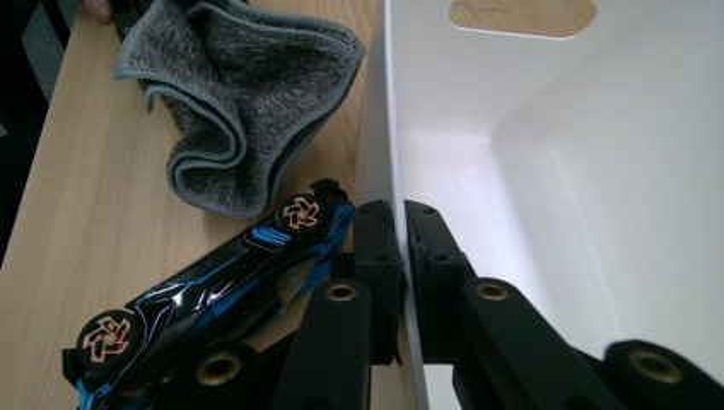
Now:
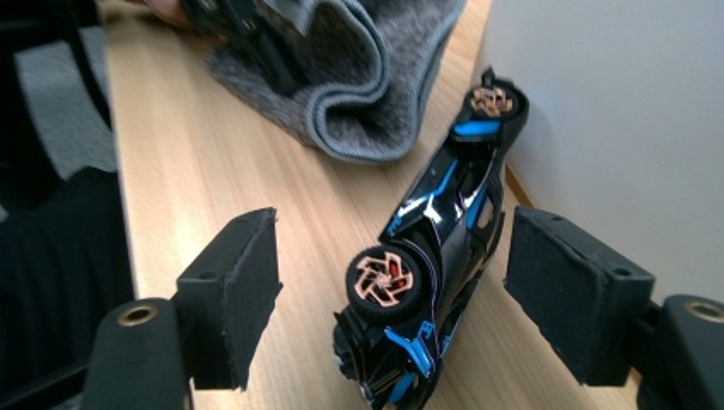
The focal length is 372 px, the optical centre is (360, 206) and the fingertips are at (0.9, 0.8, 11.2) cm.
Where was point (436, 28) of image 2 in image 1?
[307, 114]
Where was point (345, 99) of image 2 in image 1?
[199, 165]
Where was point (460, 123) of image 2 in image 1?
[258, 226]
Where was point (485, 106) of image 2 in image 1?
[295, 215]
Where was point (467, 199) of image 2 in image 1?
[214, 295]
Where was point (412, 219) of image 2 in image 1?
[159, 299]
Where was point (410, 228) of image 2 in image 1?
[154, 305]
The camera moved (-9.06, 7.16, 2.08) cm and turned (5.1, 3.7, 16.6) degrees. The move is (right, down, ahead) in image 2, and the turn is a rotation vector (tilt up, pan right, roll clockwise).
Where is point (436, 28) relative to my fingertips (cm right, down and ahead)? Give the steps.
Same point in image 1: (307, 114)
Lens distortion: small
Without the rotation = (307, 114) rotated by (-5.1, -3.7, -16.6) degrees = (264, 169)
Disparity in x = 264 - 436 = -172 px
Pixels from centre = 264 - 360 = -96 px
Depth = (focal length * move right - pixels from centre * move ahead) / disparity = (372 * (-9.06) - (-96) * 2.08) / (-172) = (-3370.32 - (-199.68)) / (-172) = -3170.64 / (-172) = 18.4 cm
Right of the camera = (x - centre x) * depth / focal length = (436 - 360) * 18.4 / 372 = 3.8 cm
Down from the camera = (y - centre y) * depth / focal length = (28 - 206) * 18.4 / 372 = -8.8 cm
Offset = (right, down, depth) - fingertips = (3.8, -8.8, 18.4) - (0.9, 0.8, 11.2) = (2.9, -9.6, 7.2) cm
Is that point where the fingertips would close? no
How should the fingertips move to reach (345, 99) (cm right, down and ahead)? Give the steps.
Same point in image 1: (199, 165)
Lens distortion: small
Without the rotation = (199, 165) rotated by (-5.1, -3.7, -16.6) degrees = (170, 250)
Disparity in x = 170 - 345 = -175 px
Pixels from centre = 170 - 360 = -190 px
Depth = (focal length * move right - pixels from centre * move ahead) / disparity = (372 * (-9.06) - (-190) * 2.08) / (-175) = (-3370.32 - (-395.2)) / (-175) = -2975.12 / (-175) = 17.0 cm
Right of the camera = (x - centre x) * depth / focal length = (345 - 360) * 17.0 / 372 = -0.7 cm
Down from the camera = (y - centre y) * depth / focal length = (99 - 206) * 17.0 / 372 = -4.9 cm
Offset = (right, down, depth) - fingertips = (-0.7, -4.9, 17.0) - (0.9, 0.8, 11.2) = (-1.6, -5.7, 5.8) cm
Is that point where the fingertips would close? no
